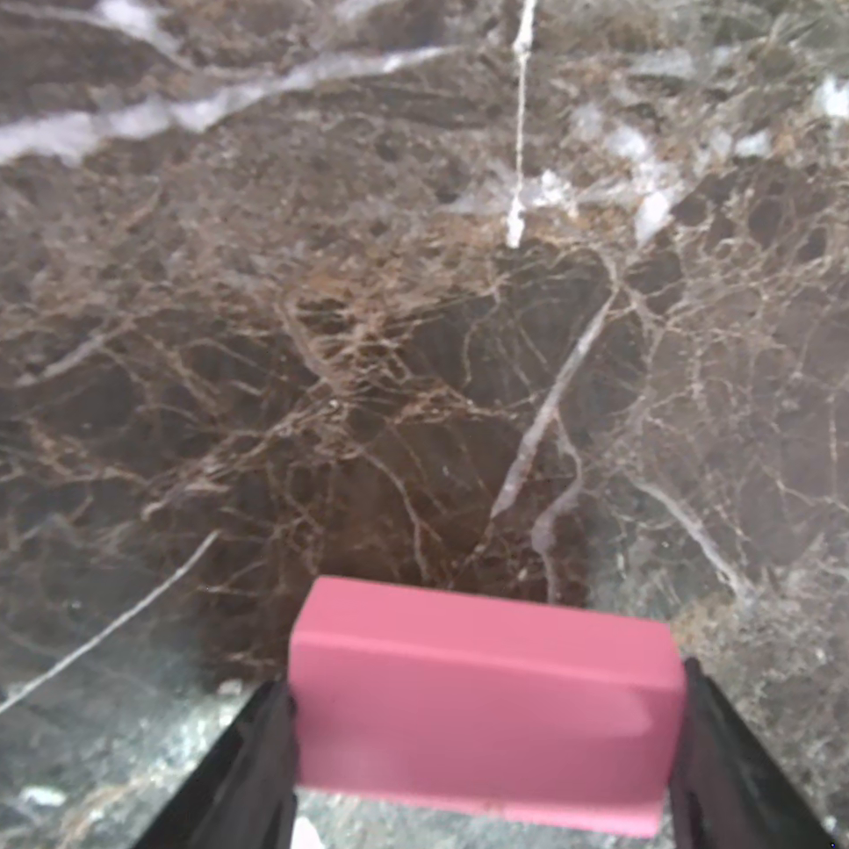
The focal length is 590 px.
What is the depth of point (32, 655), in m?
0.098
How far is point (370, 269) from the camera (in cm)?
10.1
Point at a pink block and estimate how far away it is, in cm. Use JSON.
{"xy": [469, 704], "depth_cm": 8.7}
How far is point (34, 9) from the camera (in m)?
0.086
